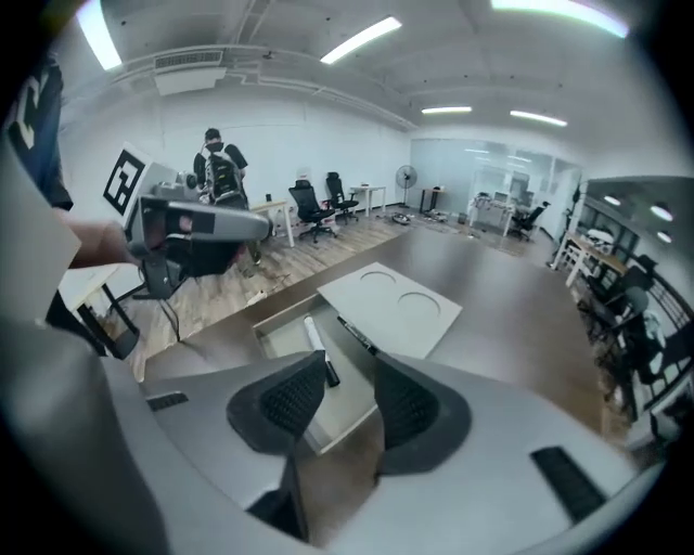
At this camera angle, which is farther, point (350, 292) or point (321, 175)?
point (321, 175)

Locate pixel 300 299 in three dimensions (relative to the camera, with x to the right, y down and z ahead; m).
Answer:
(-0.120, 0.061, 0.392)

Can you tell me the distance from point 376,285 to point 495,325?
0.957 feet

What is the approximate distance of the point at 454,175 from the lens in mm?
3856

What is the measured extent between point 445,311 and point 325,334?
0.228 meters

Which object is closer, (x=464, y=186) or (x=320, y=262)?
(x=320, y=262)

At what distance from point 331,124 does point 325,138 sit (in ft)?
1.211

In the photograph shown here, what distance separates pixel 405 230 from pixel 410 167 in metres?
3.114

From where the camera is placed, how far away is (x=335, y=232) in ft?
10.156

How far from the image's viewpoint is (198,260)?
142mm

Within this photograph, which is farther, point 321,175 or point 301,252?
point 321,175

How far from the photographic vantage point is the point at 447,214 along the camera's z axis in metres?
4.413

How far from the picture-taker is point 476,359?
0.234 m

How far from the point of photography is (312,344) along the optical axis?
0.273 metres

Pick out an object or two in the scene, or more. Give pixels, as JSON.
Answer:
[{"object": "person", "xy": [220, 171]}, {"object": "thin black pen", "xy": [357, 334]}, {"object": "marker", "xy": [317, 347]}]

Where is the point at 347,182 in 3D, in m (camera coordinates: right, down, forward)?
(-0.051, -2.311, 3.769)

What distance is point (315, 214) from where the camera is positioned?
2.589 m

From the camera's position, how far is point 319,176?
3.256 meters
